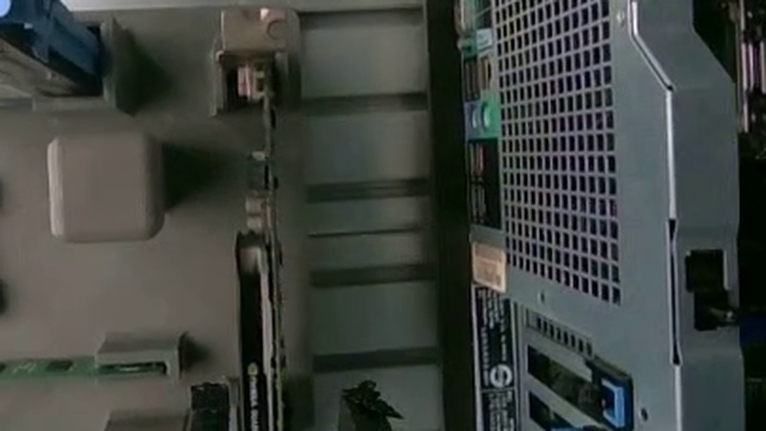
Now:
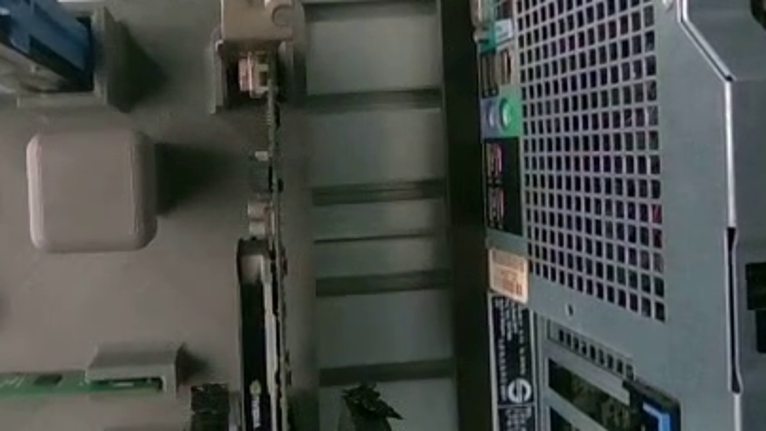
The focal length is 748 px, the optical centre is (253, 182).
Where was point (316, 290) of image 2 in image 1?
[311, 281]
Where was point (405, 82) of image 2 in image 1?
[394, 86]
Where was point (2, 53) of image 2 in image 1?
[24, 62]
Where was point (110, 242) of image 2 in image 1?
[121, 234]
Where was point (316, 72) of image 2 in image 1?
[310, 77]
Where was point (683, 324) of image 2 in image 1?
[635, 306]
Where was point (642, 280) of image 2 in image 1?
[601, 268]
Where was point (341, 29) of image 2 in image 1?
[334, 36]
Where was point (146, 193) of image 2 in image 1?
[155, 190]
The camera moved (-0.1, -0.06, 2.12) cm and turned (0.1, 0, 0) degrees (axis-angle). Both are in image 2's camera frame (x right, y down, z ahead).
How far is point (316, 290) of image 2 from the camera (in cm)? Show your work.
Same point in image 1: (311, 281)
Lens distortion: small
With the camera's turn undone = (311, 281) rotated by (-0.1, 0, 0) degrees = (311, 282)
Disparity in y = 282 - 290 = -8 px, too small to triangulate
Estimated depth ≈ 32.7 cm
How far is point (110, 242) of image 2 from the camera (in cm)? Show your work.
Same point in image 1: (121, 234)
Lens distortion: small
With the camera's turn undone = (121, 234) rotated by (-0.1, 0, 0) degrees = (121, 235)
Disparity in x = 121 - 110 = 11 px
Pixels from centre = 121 - 253 = -132 px
Depth = (focal length × move right - pixels from centre × move ahead) / disparity = (748 × (-0.1) - (-132) × 2.12) / 11 = (-74.8 - (-279.84)) / 11 = 205.04 / 11 = 18.6 cm
